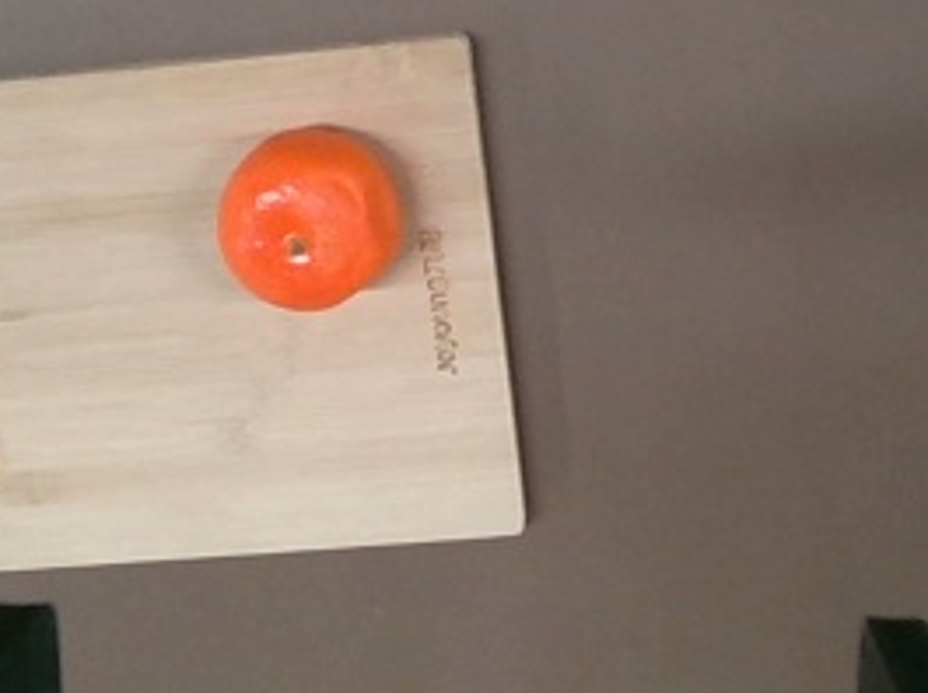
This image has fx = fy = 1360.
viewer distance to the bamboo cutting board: 634 mm
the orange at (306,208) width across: 74 mm
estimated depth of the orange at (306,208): 543 mm
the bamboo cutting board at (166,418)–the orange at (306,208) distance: 159 mm
